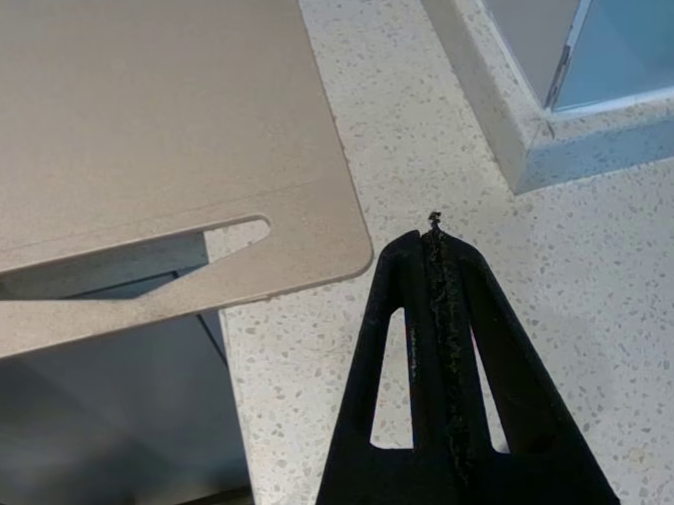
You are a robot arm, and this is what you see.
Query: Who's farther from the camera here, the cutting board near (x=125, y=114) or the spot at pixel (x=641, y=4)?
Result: cutting board near (x=125, y=114)
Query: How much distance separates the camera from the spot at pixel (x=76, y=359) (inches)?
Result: 17.9
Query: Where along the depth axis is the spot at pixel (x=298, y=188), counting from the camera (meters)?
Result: 0.357
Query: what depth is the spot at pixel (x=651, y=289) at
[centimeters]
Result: 31.8
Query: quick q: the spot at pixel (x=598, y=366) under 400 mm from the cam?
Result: Yes.
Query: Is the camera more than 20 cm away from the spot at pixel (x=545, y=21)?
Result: Yes.
